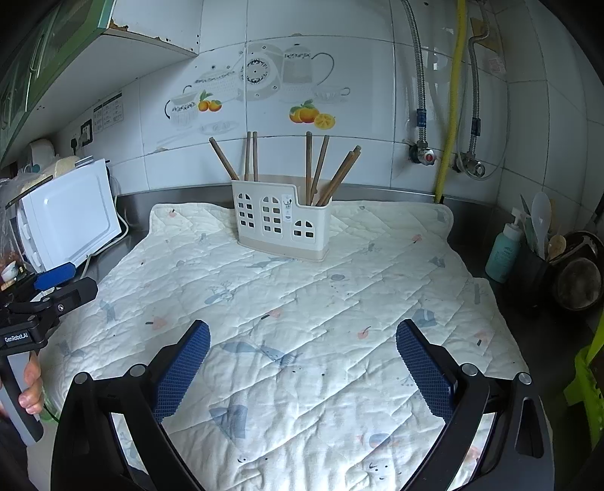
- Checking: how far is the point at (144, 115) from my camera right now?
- Estimated at 44.4 centimeters.
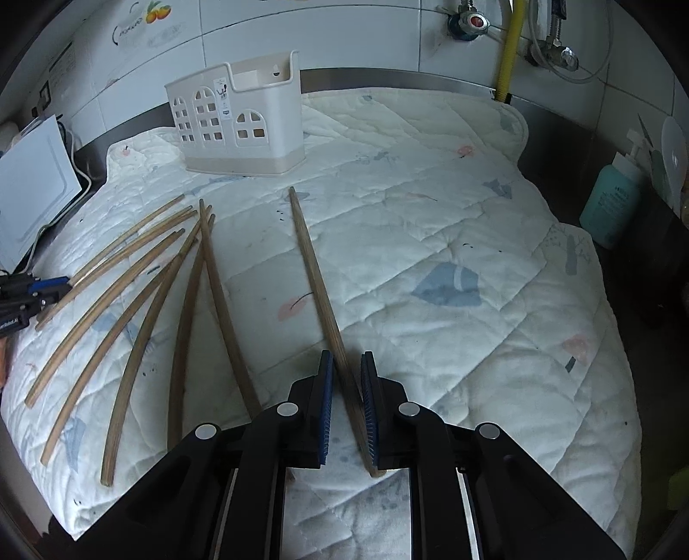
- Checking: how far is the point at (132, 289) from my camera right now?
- Estimated at 16.5 centimeters.
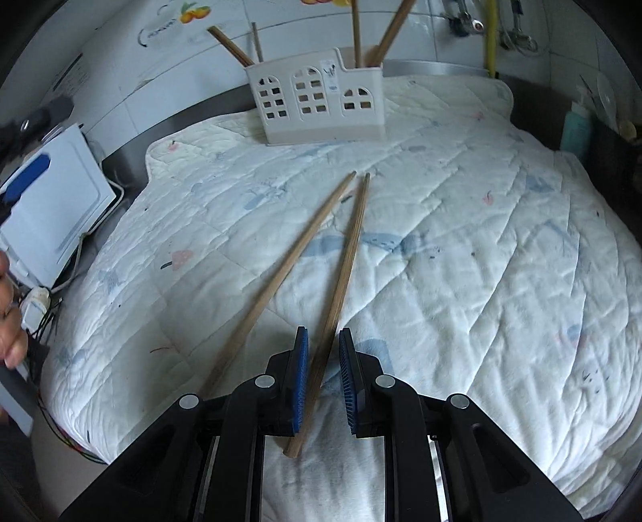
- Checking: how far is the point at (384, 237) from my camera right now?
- Estimated at 17.3 centimeters.
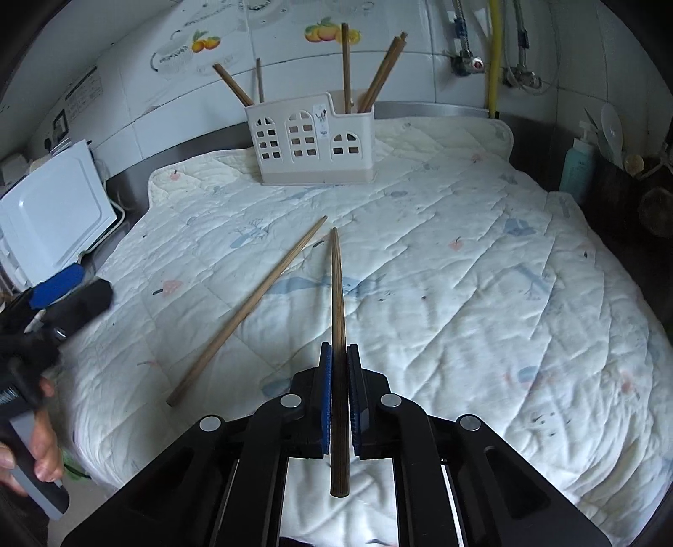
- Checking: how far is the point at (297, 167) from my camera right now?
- Estimated at 36.5 centimeters.
